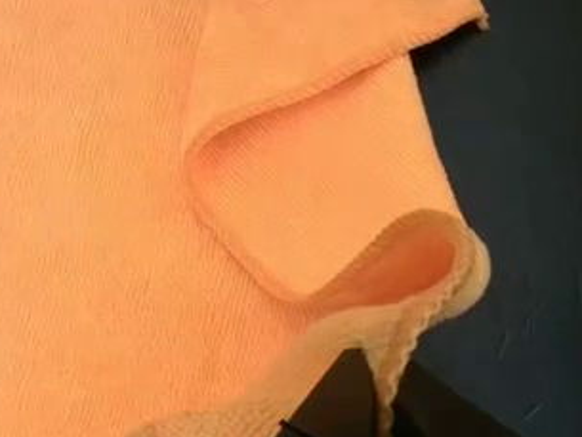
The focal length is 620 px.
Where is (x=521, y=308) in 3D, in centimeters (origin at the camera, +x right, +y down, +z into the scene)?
(8.6, 3.3, 22.5)

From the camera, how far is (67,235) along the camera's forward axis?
0.23 meters

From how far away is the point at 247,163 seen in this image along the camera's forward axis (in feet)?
0.78

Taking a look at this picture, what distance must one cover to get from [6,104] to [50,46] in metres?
0.03

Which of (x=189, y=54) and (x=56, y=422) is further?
(x=189, y=54)

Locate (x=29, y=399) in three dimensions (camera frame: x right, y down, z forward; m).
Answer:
(-0.093, 0.065, 0.218)

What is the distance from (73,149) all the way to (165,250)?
53 mm

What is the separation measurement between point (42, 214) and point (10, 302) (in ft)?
0.11

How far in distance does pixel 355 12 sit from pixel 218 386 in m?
0.15

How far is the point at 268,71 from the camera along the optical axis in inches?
9.66

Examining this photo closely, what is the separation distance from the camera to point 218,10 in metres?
0.25

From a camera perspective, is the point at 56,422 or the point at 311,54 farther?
the point at 311,54

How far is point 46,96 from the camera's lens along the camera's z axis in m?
0.24

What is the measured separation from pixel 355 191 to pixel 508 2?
0.334ft

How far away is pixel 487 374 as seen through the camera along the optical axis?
220 millimetres

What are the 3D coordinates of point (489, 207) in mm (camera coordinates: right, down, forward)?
(76, -4, 235)

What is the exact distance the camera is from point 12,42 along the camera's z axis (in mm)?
250

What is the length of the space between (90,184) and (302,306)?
0.303ft

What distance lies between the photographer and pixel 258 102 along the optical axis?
9.39 inches

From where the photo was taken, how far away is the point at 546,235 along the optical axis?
0.23 m
